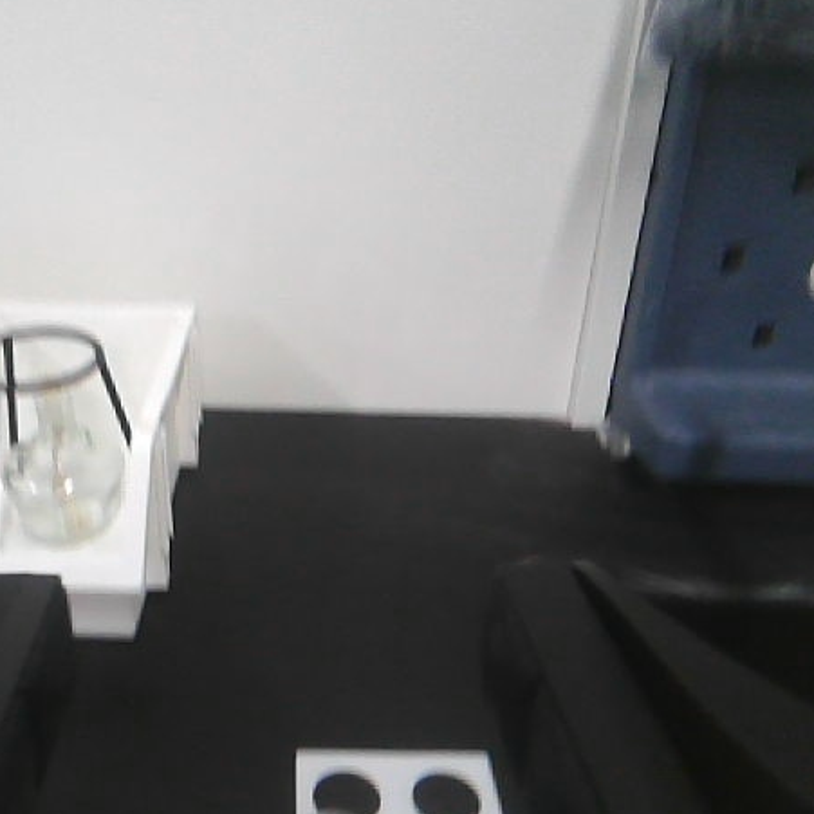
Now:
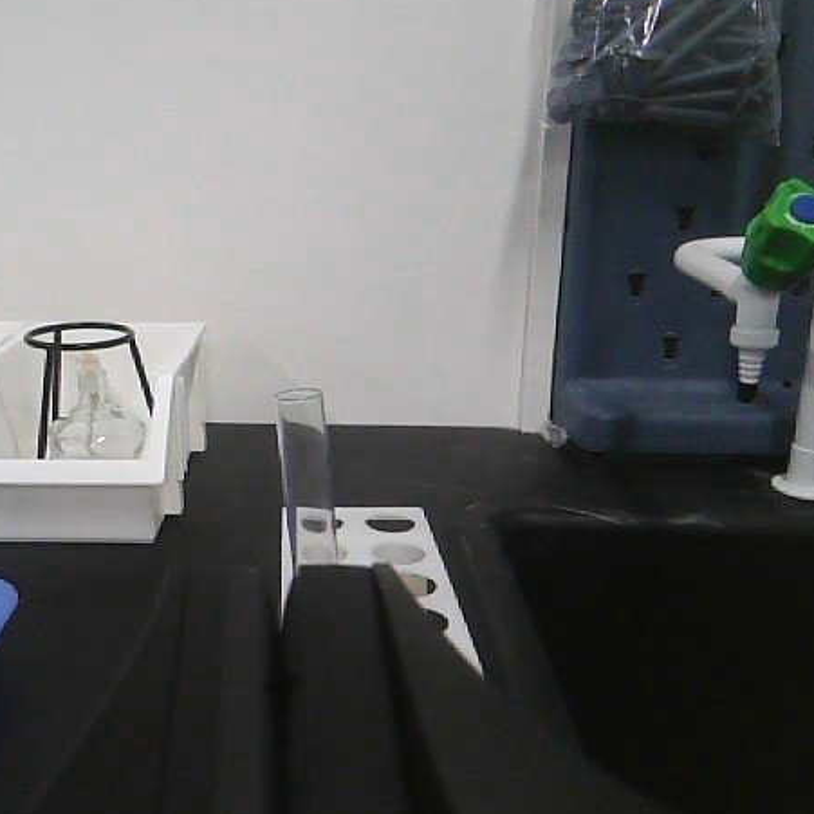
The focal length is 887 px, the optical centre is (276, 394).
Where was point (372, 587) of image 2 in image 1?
on the gripper
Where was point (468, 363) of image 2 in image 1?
[513, 342]
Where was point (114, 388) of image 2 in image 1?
[82, 419]
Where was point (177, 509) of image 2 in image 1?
[162, 584]
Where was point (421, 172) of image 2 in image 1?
[468, 109]
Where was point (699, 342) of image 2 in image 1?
[800, 325]
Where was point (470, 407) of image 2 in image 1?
[512, 390]
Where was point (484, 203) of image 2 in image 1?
[547, 149]
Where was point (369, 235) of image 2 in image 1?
[397, 189]
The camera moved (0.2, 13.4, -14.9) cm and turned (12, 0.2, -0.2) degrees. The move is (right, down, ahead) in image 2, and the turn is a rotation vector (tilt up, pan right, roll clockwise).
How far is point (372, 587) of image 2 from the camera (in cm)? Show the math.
Same point in image 1: it moves with the camera, so can't triangulate
Depth: about 10.8 cm
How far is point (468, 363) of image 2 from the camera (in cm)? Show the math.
Same point in image 1: (513, 342)
Lens distortion: small
Without the rotation = (513, 342) rotated by (-12, -0.2, 0.2) degrees = (512, 530)
Disparity in y = 530 - 363 = 167 px
Pixels from centre = 530 - 394 = 136 px
Depth = (focal length * move down - pixels from centre * move ahead) / disparity = (887 * 13.4 - 136 * (-14.9)) / 167 = (11885.8 - (-2026.4)) / 167 = 13912.2 / 167 = 83.3 cm
